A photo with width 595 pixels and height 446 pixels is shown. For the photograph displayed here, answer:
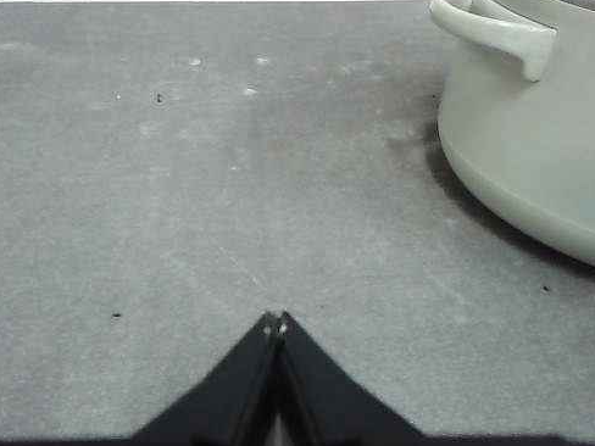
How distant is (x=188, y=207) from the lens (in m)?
0.336

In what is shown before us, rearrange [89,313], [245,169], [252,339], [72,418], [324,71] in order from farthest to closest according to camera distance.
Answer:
1. [324,71]
2. [245,169]
3. [89,313]
4. [72,418]
5. [252,339]

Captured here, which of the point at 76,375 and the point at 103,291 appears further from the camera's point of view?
the point at 103,291

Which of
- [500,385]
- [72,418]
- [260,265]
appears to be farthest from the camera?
[260,265]

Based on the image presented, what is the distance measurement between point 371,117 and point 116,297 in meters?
0.258

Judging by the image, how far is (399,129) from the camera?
0.430m

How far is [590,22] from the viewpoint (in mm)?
240

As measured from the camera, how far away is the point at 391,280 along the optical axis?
29.4cm

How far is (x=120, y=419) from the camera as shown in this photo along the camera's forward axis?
221mm

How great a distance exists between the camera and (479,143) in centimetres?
31.1

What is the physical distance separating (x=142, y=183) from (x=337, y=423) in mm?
299

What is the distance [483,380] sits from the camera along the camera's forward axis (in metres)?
0.247

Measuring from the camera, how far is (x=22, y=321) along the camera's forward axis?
0.259 metres

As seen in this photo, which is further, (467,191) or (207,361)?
(467,191)

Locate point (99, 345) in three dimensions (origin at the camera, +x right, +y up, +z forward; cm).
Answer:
(-9.0, -5.6, 25.0)

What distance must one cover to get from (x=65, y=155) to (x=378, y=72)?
0.291 metres

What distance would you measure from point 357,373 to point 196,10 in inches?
21.03

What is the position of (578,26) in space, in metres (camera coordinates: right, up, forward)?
(0.121, 0.085, 0.244)

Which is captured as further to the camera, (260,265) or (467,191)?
(467,191)

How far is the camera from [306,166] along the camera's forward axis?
1.255 feet

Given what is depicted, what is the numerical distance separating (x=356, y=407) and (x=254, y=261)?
216 millimetres

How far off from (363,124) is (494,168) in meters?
0.150

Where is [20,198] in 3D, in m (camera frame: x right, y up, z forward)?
(-0.171, 0.015, 0.336)
